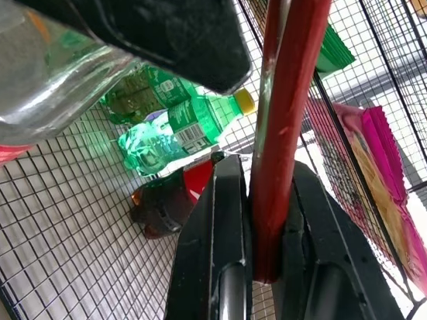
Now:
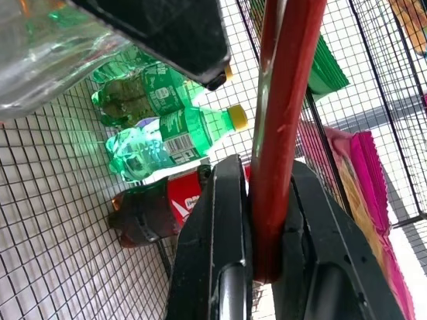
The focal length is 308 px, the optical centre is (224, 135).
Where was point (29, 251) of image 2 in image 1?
[63, 253]
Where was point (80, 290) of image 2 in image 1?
[115, 284]
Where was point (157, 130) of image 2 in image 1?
[167, 123]
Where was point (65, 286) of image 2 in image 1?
[101, 282]
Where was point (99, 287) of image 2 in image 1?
[131, 278]
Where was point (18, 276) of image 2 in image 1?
[58, 277]
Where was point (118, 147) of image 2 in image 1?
[131, 144]
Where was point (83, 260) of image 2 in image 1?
[113, 256]
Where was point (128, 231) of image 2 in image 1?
[151, 223]
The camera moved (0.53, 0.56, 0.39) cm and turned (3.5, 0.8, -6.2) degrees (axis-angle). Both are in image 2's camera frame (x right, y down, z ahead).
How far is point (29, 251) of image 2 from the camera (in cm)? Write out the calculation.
Match in image 1: (63, 253)
Lens distortion: too large to triangulate
Estimated depth ≈ 19.0 cm
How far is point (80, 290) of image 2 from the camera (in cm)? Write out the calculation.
Match in image 1: (115, 284)
Lens distortion: small
With the camera's turn undone = (115, 284) rotated by (-3.5, -0.8, 6.2) degrees = (90, 295)
Shift in x = 90 − 80 = 10 px
Pixels from centre = 90 − 224 = -134 px
Depth = (focal length × move right − pixels from centre × move ahead) / shift = (308 × 0.53 − (-134) × 0.39) / 10 = (163.24 − (-52.26)) / 10 = 215.5 / 10 = 21.6 cm
